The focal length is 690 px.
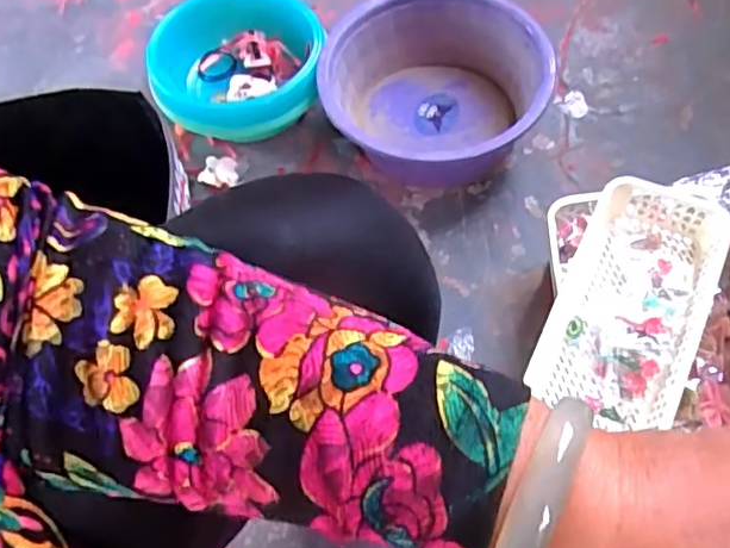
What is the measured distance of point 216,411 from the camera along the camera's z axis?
22.7cm

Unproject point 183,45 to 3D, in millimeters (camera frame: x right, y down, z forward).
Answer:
(-269, -340, 1048)

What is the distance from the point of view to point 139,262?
9.89 inches

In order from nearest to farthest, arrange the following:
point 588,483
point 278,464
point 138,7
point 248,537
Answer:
point 588,483
point 278,464
point 248,537
point 138,7

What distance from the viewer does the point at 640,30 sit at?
97.3cm

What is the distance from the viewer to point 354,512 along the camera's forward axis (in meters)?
0.214

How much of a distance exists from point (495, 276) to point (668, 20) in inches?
19.04

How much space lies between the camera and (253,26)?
3.246 ft

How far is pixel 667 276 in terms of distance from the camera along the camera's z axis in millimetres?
665

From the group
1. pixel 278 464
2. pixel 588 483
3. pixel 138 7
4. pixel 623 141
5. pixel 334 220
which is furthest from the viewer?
pixel 138 7

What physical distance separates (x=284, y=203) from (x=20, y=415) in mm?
145

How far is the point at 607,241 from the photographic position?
2.319ft

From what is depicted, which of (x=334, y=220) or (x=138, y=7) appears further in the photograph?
(x=138, y=7)

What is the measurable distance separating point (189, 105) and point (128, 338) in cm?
72.2

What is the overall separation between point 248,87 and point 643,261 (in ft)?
1.912

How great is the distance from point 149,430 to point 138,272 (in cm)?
5.5

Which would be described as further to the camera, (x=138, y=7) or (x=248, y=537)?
(x=138, y=7)

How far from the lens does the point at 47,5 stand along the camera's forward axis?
4.087 ft

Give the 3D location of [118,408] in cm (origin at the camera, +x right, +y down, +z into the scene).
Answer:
(-8.3, 4.6, 23.7)

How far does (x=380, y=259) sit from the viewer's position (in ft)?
1.092

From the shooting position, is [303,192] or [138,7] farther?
[138,7]

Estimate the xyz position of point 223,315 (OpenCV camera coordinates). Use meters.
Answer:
(-0.048, 0.014, 0.238)

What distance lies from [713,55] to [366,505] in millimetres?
953
